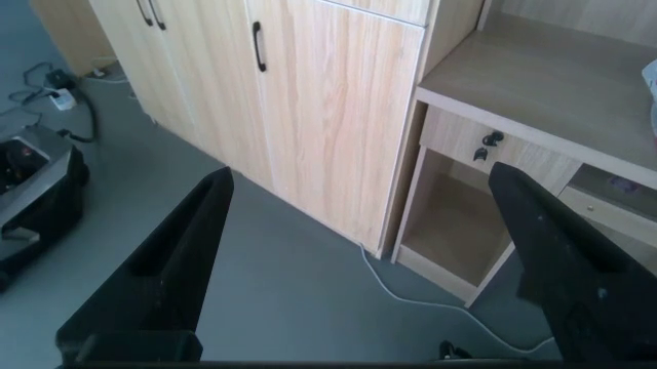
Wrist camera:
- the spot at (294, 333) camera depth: 926 mm
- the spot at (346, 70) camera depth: 667 mm
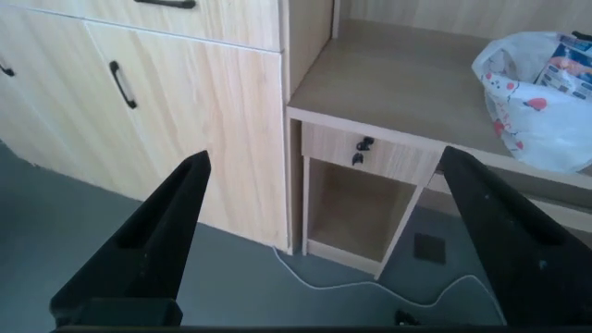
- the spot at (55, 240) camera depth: 1037 mm
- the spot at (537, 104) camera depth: 458 mm
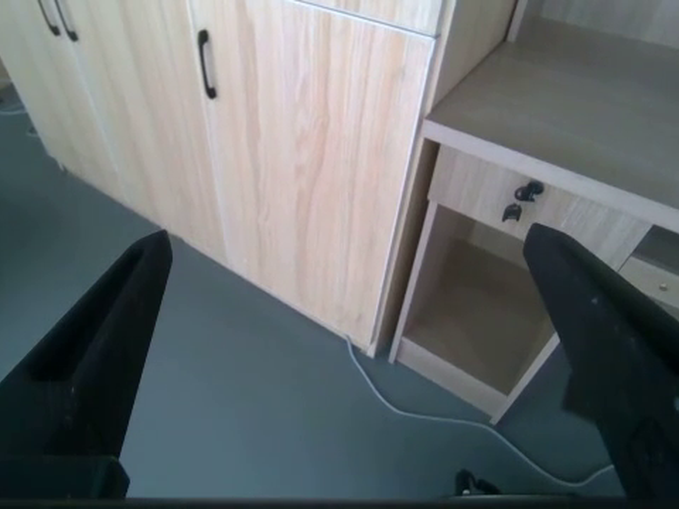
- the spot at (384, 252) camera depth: 809 mm
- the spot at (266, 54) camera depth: 680 mm
